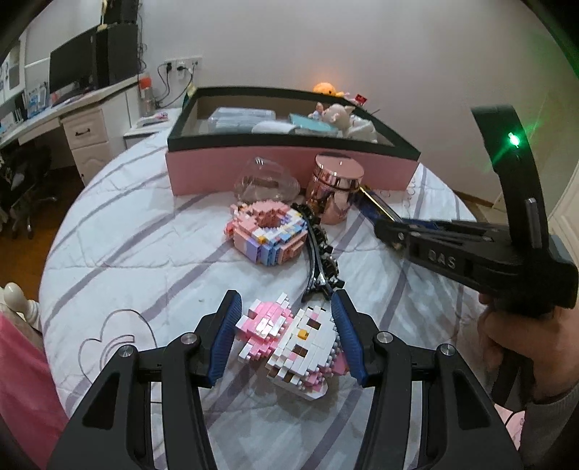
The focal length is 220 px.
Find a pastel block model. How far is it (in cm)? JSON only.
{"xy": [270, 232], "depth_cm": 14.8}
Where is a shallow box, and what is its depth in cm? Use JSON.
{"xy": [203, 162], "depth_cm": 17.6}
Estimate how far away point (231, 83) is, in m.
1.09
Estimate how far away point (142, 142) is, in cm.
25.8
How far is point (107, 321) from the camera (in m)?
0.10
